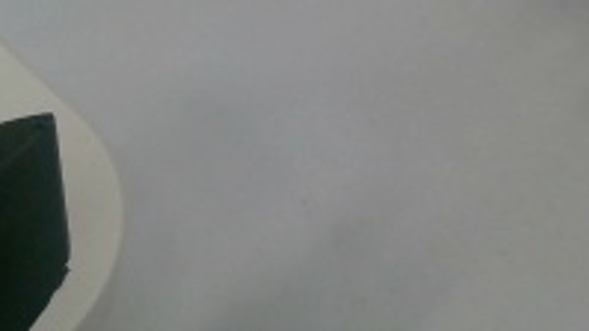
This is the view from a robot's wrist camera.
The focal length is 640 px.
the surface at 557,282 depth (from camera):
9.6 inches
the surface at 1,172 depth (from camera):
2.9 inches
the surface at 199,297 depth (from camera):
8.1 inches
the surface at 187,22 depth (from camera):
10.5 inches
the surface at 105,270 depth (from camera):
6.7 inches
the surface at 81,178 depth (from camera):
7.2 inches
